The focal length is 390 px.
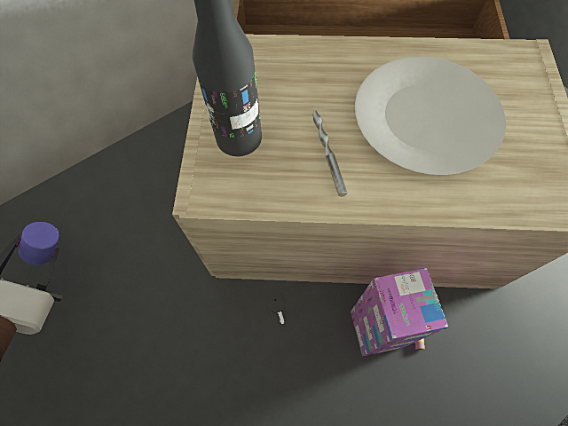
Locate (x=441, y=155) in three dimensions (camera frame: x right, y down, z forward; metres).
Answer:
(0.195, -0.071, 0.486)

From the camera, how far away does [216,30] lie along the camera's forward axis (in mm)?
345

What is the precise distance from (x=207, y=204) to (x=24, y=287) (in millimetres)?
328

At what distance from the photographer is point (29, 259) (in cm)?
63.1

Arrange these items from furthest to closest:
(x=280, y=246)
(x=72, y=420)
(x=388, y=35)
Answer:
(x=388, y=35), (x=72, y=420), (x=280, y=246)

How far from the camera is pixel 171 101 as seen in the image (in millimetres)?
1028

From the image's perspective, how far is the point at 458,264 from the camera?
574 mm

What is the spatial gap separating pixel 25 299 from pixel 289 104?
1.537ft

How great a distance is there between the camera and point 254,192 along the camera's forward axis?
477mm

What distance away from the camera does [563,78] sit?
2.833 feet

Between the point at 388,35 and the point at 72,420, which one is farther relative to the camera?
the point at 388,35

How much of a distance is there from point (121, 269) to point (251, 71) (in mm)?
472

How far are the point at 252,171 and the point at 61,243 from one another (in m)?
0.455

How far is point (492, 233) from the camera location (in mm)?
466

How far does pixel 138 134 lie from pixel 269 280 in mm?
422

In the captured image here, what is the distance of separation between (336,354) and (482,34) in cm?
62.1

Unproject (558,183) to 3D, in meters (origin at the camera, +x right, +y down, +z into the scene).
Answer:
(0.333, -0.036, 0.477)

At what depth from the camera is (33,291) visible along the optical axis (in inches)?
22.74

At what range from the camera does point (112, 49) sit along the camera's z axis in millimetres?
819

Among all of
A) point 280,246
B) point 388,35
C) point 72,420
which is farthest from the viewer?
point 388,35

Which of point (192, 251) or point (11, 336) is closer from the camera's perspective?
point (11, 336)

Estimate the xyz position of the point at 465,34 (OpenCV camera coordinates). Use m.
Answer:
(0.345, -0.340, 0.748)

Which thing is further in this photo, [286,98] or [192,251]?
[192,251]
